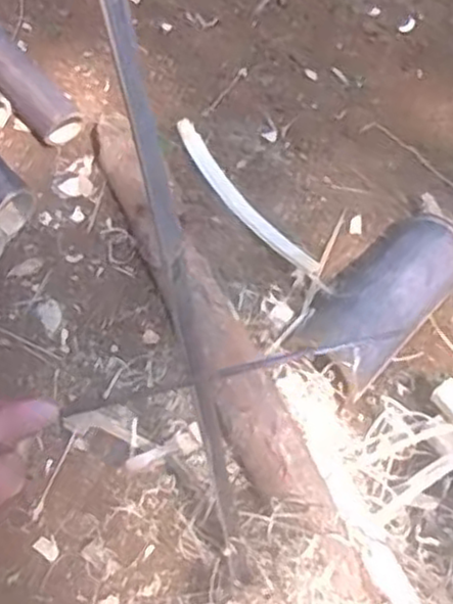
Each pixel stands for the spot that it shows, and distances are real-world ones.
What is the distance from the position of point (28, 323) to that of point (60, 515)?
0.666ft

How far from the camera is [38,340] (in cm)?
75.9

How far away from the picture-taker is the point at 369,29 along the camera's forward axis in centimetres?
110.9

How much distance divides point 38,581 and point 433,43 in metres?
0.921

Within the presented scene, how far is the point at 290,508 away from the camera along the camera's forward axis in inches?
26.42

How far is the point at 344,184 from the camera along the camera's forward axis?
936 millimetres

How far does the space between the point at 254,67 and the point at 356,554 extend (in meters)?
0.657

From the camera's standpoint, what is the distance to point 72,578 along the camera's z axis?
2.157 ft

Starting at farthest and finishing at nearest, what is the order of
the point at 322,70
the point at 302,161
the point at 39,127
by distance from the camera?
the point at 322,70
the point at 302,161
the point at 39,127

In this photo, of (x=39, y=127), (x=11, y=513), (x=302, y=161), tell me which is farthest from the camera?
(x=302, y=161)

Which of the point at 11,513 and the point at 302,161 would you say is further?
the point at 302,161

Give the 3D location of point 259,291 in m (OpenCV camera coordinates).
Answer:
(0.035, -0.012, 0.822)

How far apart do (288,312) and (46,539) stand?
1.125ft

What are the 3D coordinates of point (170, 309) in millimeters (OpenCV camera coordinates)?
(-62, 8, 798)

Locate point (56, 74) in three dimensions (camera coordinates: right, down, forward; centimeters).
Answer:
(-22.4, -30.1, 94.8)

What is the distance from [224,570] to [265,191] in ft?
1.497

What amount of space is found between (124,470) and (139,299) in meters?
0.187

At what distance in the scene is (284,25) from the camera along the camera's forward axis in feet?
3.556

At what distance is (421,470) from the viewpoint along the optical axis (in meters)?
0.757

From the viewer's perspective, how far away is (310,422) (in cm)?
75.4

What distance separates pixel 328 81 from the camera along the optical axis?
1.038m

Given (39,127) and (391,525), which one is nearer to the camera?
(391,525)

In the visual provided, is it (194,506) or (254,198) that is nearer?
(194,506)
